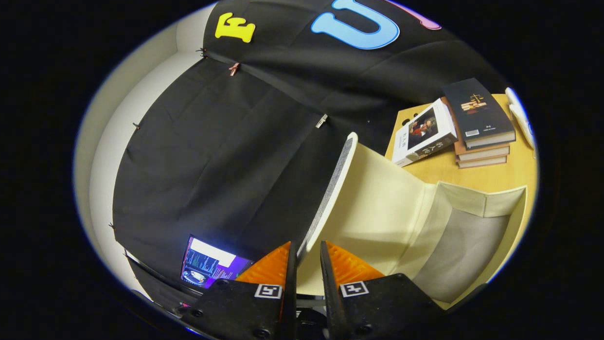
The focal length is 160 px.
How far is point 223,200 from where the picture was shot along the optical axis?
0.839 meters

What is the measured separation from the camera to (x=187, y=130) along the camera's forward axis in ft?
2.717

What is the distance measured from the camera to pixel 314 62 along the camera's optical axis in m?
0.666

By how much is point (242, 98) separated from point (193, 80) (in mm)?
554

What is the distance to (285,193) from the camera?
92.6 centimetres

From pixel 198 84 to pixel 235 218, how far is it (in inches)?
45.82

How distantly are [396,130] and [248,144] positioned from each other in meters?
0.811

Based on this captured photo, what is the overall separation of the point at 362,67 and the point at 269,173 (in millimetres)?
830

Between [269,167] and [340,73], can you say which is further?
[269,167]

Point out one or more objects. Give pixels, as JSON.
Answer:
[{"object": "storage box", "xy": [472, 244]}]

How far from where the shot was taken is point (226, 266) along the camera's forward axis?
566mm

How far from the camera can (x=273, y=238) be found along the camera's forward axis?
86.7 centimetres

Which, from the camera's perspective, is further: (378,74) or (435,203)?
(378,74)

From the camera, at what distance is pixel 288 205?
0.918 meters

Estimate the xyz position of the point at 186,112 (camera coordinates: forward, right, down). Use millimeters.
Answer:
(832, -817, -474)

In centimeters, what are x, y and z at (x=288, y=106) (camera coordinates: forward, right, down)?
(98.8, -9.2, -48.8)

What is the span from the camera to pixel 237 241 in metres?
0.822

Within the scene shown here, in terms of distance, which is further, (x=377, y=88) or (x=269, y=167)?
(x=269, y=167)
